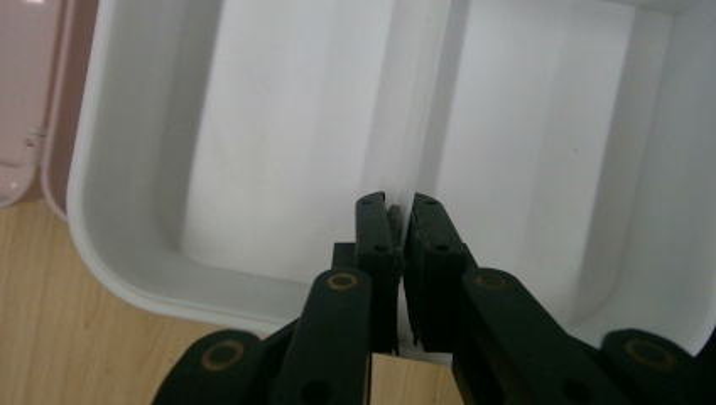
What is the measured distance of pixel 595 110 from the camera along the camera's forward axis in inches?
7.61

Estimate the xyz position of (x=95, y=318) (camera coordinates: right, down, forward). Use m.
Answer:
(-0.226, 0.099, 0.313)

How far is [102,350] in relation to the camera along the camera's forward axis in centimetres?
31.2

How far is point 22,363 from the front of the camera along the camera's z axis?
318 millimetres

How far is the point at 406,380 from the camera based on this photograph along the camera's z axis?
29.0 centimetres

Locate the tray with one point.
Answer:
(279, 127)

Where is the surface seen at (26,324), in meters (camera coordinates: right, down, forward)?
(-0.290, 0.107, 0.318)

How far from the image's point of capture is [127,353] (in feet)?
1.018

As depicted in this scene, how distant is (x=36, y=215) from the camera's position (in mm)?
318

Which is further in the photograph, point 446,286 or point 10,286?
point 10,286

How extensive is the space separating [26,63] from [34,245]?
0.170 m

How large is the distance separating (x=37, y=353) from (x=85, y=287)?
7.2 cm

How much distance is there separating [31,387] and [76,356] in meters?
0.049

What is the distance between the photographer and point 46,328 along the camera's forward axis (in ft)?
1.039

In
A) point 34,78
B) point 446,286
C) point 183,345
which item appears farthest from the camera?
point 183,345

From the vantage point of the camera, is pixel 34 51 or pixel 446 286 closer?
pixel 446 286

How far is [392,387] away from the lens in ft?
0.954
